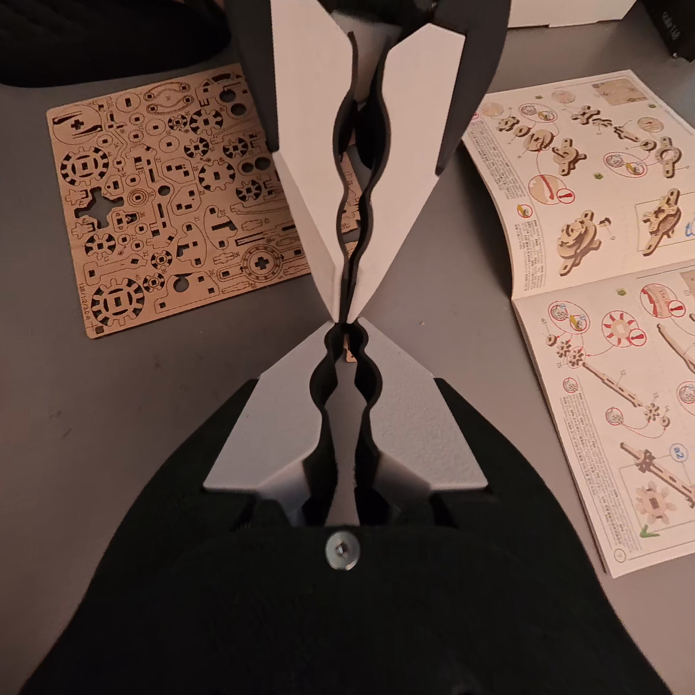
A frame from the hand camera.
> depth of the laser-cut wooden sheet at <169, 203>
(in centimeters) Tell me briefly.
Roughly 18.4cm.
> Give the depth of the open instruction booklet at <601, 263> relative to the camera. (in centimeters) Tell me briefly.
Roughly 17.6cm from the viewpoint.
> Is the point at <98, 446> more than 10cm from where the picture was taken?
Yes.
> For the point at <547, 108> and the point at <462, 539>, how much farther from the camera is the first? (in centimeters) Tell me briefly.
14.5cm behind.
